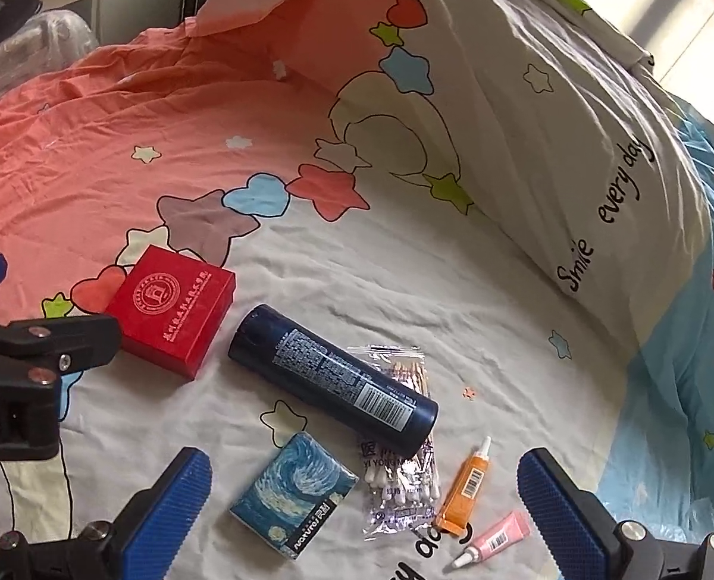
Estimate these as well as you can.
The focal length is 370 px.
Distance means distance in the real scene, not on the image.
how far between pixel (309, 251) and pixel (514, 235)
22.9 centimetres
how far between pixel (172, 345) and pixel (433, 185)
33.1 centimetres
how far between pixel (277, 381) and pixel (530, 142)
32.2 centimetres
Compared with pixel (172, 345), is pixel (514, 235) farther from the camera? (yes/no)
yes
Is distance camera to pixel (210, 225) smaller than 14 centimetres? (yes/no)
no
Tell me if pixel (433, 185) is farther away than pixel (530, 142). (yes/no)
yes
Is the distance from the camera to pixel (309, 251) greater than the distance to pixel (277, 381)? (yes/no)
yes
